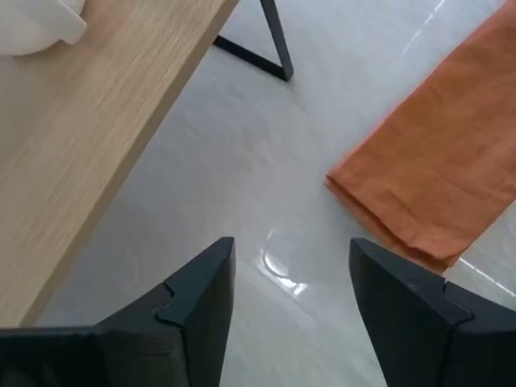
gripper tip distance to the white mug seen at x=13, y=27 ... 7.1 in
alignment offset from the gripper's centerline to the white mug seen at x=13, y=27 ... Left by 5.4 in; up by 2.9 in
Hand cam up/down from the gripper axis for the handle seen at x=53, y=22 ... Up
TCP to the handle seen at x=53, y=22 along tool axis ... 2.8 in
